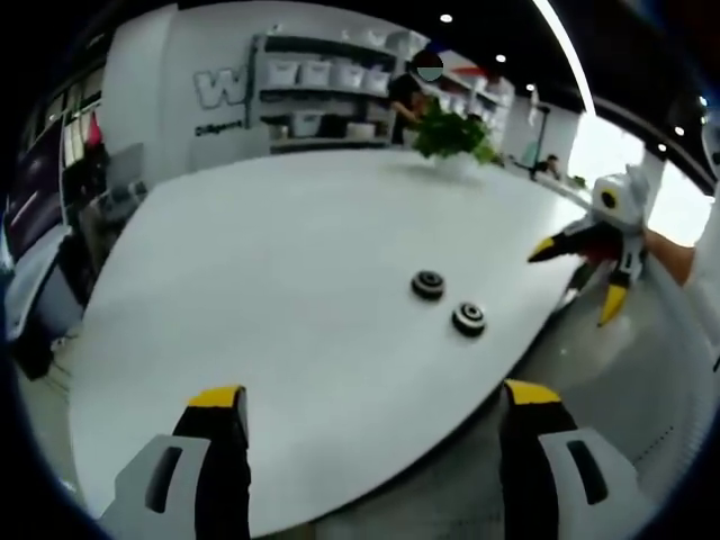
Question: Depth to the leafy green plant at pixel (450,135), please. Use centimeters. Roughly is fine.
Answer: 73 centimeters

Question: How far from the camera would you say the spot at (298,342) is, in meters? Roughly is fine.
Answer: 0.23 meters

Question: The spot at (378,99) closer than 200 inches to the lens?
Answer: yep

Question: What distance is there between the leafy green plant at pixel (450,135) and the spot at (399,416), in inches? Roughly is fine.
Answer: 35 inches

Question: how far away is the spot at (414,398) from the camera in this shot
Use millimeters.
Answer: 190 millimeters

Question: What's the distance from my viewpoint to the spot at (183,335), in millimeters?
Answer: 206 millimeters

